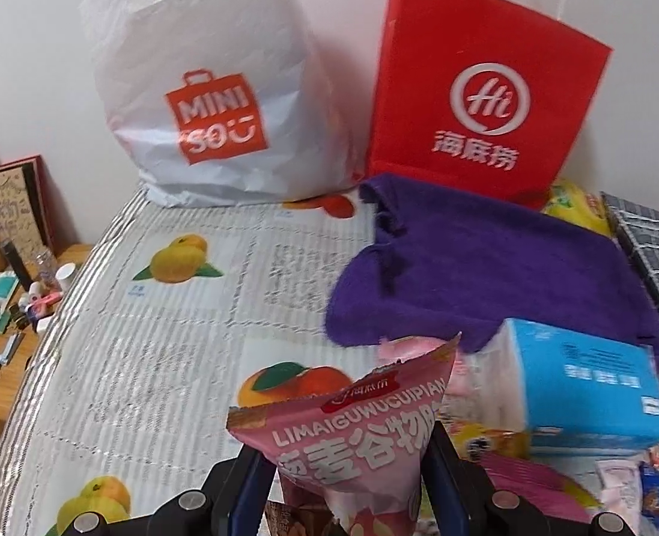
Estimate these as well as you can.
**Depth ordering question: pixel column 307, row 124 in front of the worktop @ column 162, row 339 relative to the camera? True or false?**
False

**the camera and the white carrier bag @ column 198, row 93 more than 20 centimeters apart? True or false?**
True

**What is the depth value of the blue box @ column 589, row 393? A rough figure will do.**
19 centimeters

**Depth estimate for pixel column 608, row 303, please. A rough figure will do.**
34 centimeters

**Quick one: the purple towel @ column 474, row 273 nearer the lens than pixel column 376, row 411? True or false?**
False

